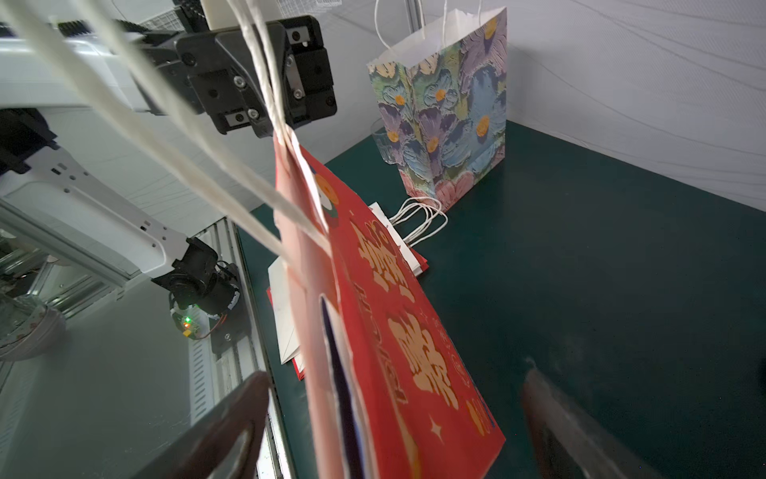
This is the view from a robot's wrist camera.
Prompt: What's the sideways correction so the jaws line up with the bag seen at <440, 94>?
Response: right 7.0 cm

Prompt: Tell me how much farther the gripper must advance to line up with the bag seen at <440, 94>.
Response: approximately 40.4 cm

